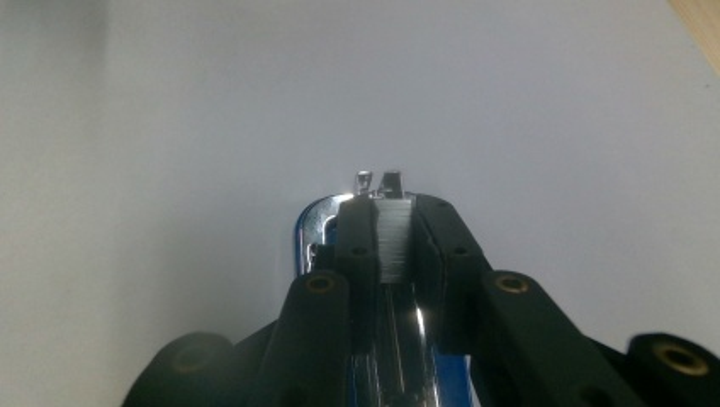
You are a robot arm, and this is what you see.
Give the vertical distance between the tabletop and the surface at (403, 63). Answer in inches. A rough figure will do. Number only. 0
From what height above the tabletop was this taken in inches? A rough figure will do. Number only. 6
